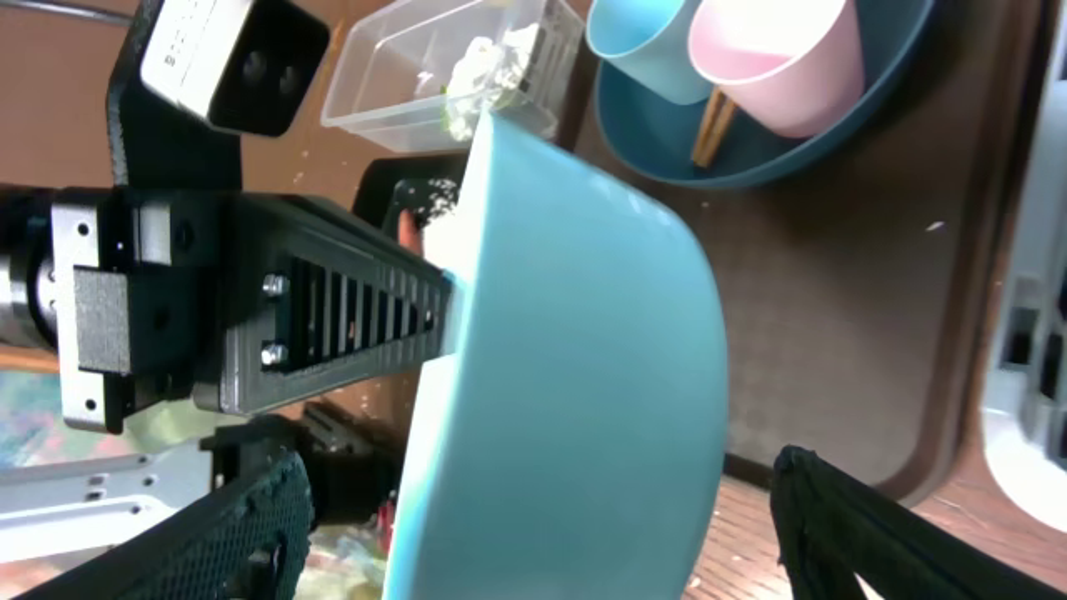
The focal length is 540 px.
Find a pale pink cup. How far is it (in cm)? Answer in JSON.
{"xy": [776, 50], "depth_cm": 29.4}
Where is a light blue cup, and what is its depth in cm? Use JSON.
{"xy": [564, 459], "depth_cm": 8.1}
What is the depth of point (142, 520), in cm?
35.0
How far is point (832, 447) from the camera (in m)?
0.273
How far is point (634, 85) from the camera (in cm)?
39.5
